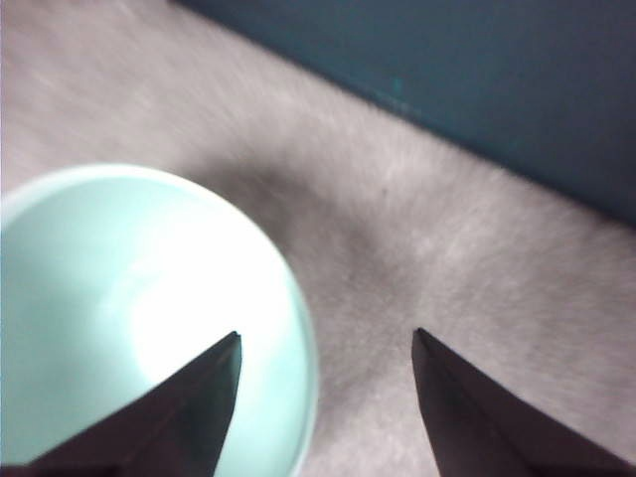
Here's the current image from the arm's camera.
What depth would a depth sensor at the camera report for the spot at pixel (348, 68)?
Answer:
18.2 cm
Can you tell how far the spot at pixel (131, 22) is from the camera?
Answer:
20.1 cm
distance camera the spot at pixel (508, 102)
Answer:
17.2 cm
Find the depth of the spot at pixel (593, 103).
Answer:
16.8 cm
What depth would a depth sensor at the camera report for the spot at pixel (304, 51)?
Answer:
18.5 cm
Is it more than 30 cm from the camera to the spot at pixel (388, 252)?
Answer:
no
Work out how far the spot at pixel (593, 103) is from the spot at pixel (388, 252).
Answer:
9.4 cm
